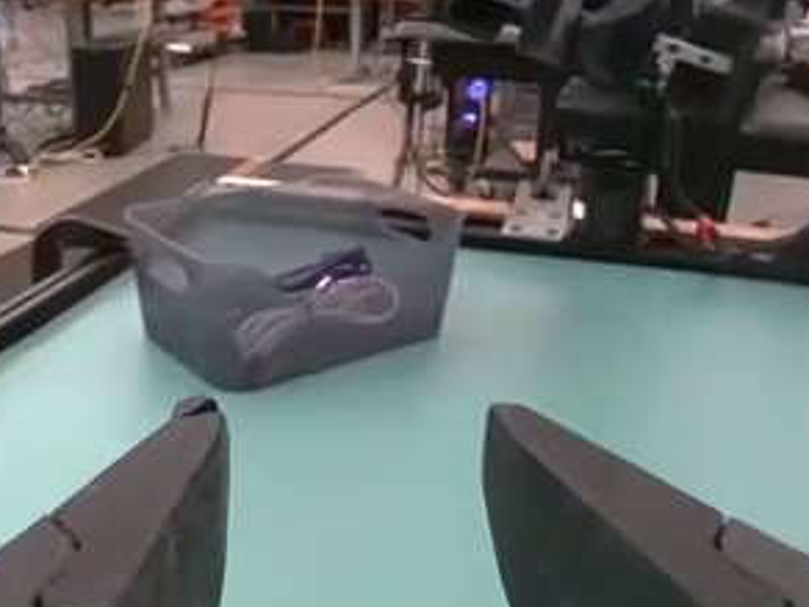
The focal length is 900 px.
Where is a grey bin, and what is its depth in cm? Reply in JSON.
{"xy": [256, 333], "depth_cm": 53.7}
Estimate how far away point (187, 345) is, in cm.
56.8
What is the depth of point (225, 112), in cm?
416.2
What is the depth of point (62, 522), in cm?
7.3
